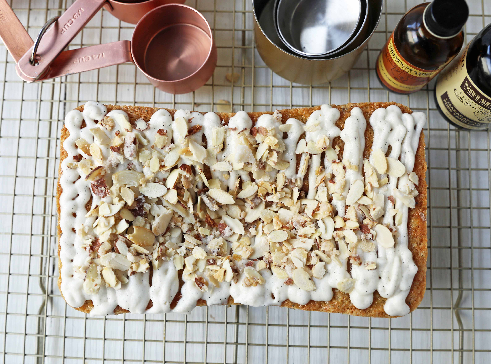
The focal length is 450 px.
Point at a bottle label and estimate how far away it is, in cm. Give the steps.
Pixel: (401, 70)
Edge pixels: (378, 56), (424, 85)
Size in the image = √((424 − 378)² + (85 − 56)²) = 54 px
Actual size ≈ 3.5 cm
Distance = focal length × actual size ÷ size in the image = 450 × 3.5 ÷ 54 = 29.2 cm
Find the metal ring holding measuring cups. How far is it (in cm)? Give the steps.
Pixel: (40, 36)
Edge pixels: (29, 62), (56, 15)
Size in the image = √((56 − 29)² + (62 − 15)²) = 54 px
Actual size ≈ 3.5 cm
Distance = focal length × actual size ÷ size in the image = 450 × 3.5 ÷ 54 = 29.2 cm
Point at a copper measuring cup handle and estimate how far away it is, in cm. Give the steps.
Pixel: (86, 60)
Edge pixels: (19, 76), (130, 48)
Size in the image = √((130 − 19)² + (76 − 48)²) = 114 px
Actual size ≈ 7.8 cm
Distance = focal length × actual size ÷ size in the image = 450 × 7.8 ÷ 114 = 30.8 cm
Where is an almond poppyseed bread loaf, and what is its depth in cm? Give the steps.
Pixel: (242, 210)
Edge pixels: (60, 210), (425, 210)
Size in the image = 425 − 60 = 365 px
Actual size ≈ 21.9 cm
Distance = focal length × actual size ÷ size in the image = 450 × 21.9 ÷ 365 = 27.0 cm
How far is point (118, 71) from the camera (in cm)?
33.7
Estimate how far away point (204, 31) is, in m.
0.327
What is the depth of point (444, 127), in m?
0.328
